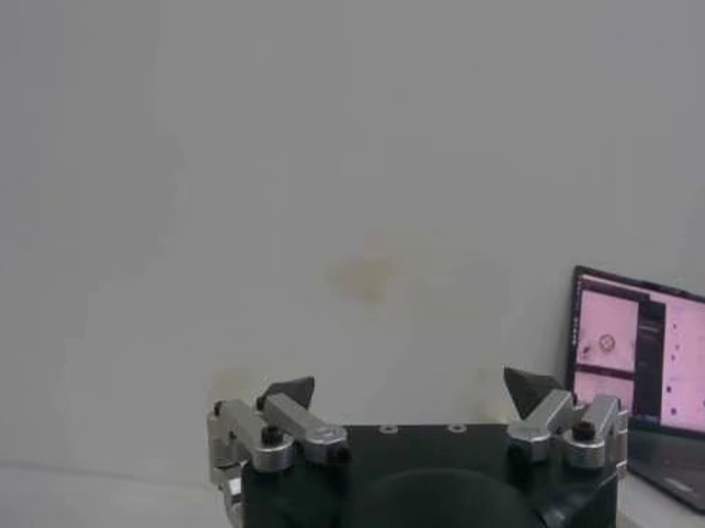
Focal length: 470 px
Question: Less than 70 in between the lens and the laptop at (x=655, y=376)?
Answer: Yes

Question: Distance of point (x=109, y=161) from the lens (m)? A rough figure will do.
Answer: 0.66

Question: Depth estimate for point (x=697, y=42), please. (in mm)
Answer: 820

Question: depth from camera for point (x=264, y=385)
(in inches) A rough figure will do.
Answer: 27

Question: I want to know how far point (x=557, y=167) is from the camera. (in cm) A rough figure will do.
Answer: 76

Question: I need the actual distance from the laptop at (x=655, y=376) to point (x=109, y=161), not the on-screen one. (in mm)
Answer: 902

